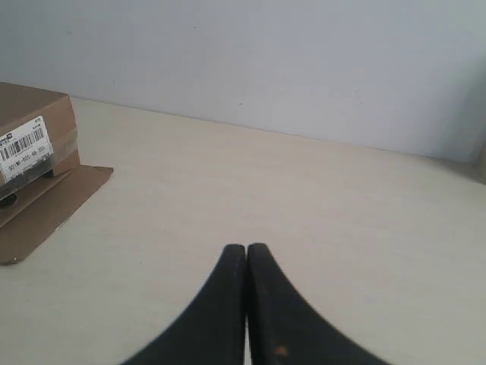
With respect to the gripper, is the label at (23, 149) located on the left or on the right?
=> left
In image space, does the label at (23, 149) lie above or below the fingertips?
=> above
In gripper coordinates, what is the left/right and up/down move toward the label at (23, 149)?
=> left 8.7 inches, down 1.7 inches
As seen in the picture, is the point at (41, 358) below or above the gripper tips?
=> below
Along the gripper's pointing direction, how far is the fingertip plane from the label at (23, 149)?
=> roughly 10.5 inches
